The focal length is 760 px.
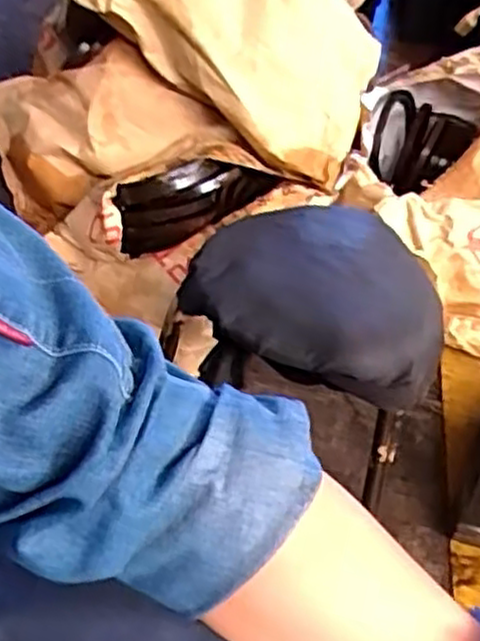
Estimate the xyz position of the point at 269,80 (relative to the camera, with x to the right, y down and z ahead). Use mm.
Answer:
(48, -388, 1247)

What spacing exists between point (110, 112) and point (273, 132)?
0.905ft

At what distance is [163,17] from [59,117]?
0.27 meters

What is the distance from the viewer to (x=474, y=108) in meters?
1.48

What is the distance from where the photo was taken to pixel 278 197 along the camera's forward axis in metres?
1.22

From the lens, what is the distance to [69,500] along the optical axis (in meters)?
0.28

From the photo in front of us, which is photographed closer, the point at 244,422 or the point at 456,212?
the point at 244,422

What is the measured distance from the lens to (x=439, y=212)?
3.923ft

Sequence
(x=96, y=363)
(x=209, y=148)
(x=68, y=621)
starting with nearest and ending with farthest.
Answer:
(x=96, y=363)
(x=68, y=621)
(x=209, y=148)

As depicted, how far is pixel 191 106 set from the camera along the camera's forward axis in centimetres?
128.5

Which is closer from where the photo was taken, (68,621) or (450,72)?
(68,621)

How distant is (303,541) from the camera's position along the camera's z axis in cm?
33.7

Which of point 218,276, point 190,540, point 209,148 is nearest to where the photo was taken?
point 190,540

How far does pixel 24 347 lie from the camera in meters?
0.28

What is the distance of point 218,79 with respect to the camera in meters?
1.20

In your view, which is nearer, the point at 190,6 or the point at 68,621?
the point at 68,621

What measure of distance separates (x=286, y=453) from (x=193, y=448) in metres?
0.04

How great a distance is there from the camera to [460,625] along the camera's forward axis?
35.1 cm

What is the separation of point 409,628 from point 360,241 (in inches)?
25.29

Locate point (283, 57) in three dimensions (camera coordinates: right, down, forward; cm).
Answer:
(7.2, -43.4, 127.4)

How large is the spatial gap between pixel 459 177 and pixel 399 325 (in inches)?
21.43

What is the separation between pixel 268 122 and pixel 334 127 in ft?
0.39

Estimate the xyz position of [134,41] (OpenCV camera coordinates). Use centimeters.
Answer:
(-16.9, -44.5, 123.3)
